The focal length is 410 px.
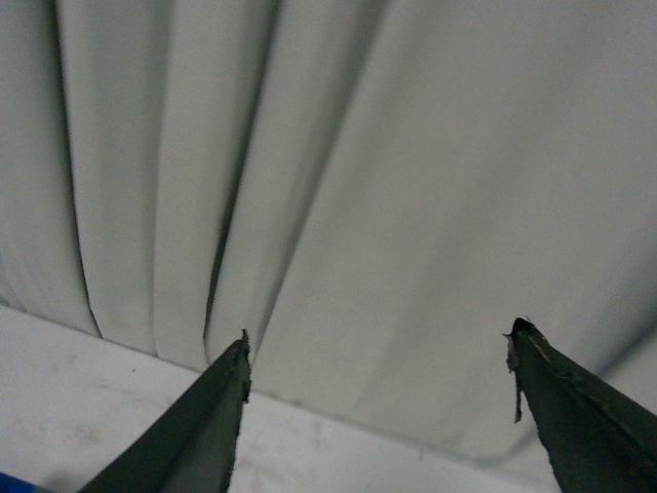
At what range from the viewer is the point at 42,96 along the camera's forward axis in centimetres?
36.2

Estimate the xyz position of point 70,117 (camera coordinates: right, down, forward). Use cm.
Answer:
(-22.5, -11.7, 35.3)

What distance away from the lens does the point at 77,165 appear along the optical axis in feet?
1.25

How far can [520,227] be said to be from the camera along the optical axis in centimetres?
34.4

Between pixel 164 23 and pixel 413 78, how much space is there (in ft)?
0.63

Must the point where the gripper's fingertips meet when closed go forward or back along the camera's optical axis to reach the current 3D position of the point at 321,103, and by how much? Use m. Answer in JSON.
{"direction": "forward", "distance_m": 0.217}

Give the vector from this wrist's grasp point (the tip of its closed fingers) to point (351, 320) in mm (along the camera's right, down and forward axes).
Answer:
(16, 52, 338)

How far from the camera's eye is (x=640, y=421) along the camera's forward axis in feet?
0.22

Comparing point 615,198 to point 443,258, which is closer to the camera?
point 615,198

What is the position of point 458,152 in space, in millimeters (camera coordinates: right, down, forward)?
(102, -78, 322)

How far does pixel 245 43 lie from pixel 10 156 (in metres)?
0.27

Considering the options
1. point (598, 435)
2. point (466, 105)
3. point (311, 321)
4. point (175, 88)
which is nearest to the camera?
point (598, 435)

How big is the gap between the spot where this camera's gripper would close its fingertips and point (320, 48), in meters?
0.26

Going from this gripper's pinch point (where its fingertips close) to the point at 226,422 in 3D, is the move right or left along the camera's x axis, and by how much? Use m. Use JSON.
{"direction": "left", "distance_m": 0.029}

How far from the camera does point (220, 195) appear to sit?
0.38 m

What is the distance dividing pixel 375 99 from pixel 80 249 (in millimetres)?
357

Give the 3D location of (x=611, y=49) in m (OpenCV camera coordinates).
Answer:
(0.184, -0.131, 0.264)

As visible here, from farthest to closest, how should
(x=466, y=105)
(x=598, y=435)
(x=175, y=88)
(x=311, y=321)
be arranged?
1. (x=311, y=321)
2. (x=175, y=88)
3. (x=466, y=105)
4. (x=598, y=435)

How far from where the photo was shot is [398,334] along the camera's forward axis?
1.429 ft

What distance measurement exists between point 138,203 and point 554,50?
380 millimetres

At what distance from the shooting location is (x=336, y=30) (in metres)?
0.29

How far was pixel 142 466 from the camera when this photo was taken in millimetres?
63

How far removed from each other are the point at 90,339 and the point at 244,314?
264 millimetres

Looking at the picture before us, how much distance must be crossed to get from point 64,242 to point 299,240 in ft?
0.90

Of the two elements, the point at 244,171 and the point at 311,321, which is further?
the point at 311,321

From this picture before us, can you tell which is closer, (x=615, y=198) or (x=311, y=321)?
(x=615, y=198)

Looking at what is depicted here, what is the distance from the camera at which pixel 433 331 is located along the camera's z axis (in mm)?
423
